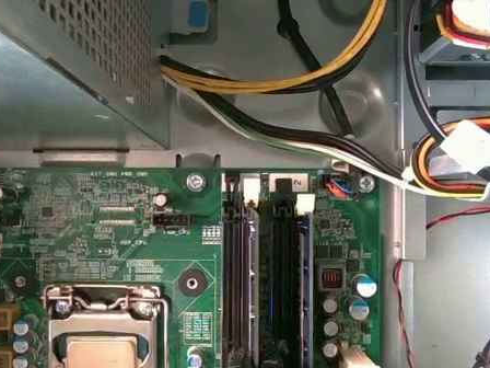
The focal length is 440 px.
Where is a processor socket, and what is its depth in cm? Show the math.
Position in the image: (101, 351)
Edges: (48, 361), (167, 357)
Size in the image = sqrt((167 - 48)^2 + (361 - 357)^2) = 119 px
Real size: about 5.0 cm
Depth = focal length * real size / size in the image = 440 * 5.0 / 119 = 18.5 cm
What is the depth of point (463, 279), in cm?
19.8
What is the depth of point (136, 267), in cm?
18.6
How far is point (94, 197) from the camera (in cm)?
18.8
